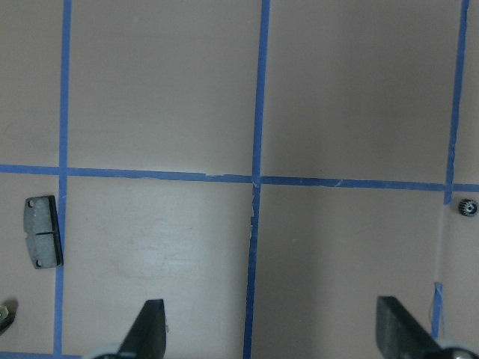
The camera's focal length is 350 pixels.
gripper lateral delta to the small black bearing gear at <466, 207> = Right: 10 in.
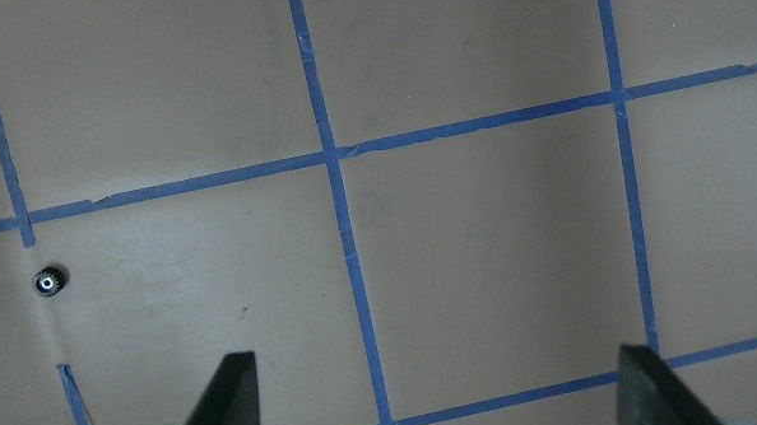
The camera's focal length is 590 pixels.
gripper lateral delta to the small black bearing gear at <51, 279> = Left: 11 in.
